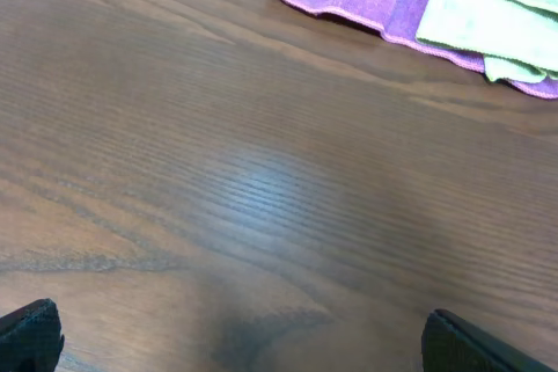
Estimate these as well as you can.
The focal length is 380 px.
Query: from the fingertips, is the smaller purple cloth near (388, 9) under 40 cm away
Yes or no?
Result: yes
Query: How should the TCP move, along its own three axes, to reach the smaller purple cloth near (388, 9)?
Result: right: 11.8 cm, up: 8.4 cm, forward: 26.6 cm
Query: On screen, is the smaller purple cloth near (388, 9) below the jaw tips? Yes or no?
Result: no
